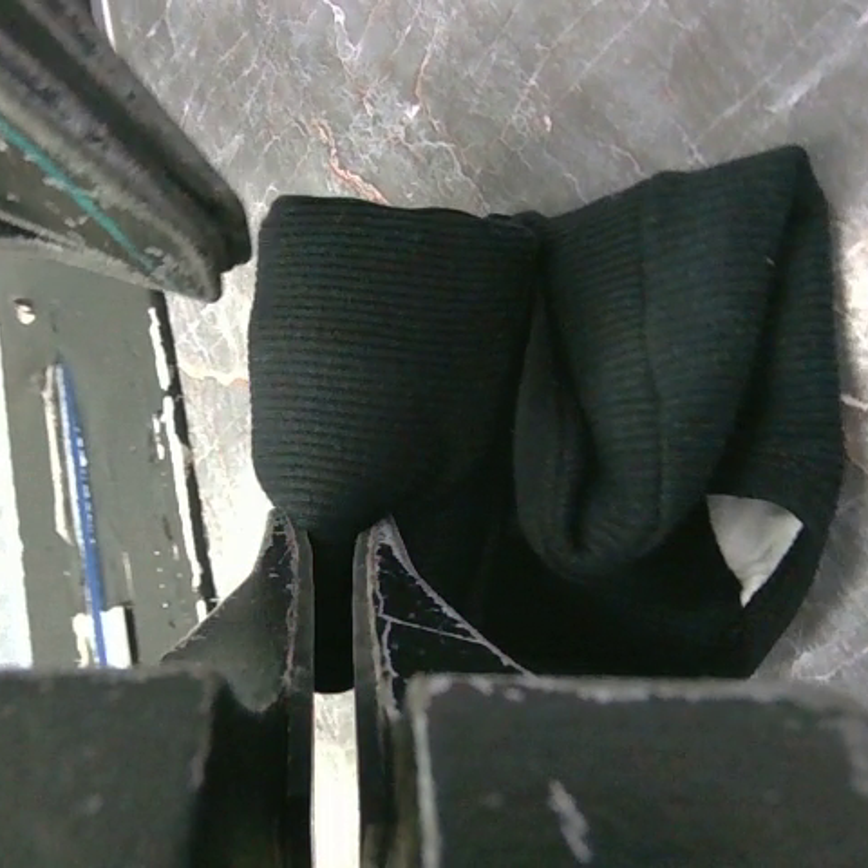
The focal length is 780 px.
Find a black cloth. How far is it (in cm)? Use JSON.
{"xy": [536, 375], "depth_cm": 13.9}
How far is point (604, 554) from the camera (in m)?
0.123
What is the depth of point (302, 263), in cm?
13.3
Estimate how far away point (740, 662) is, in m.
0.125
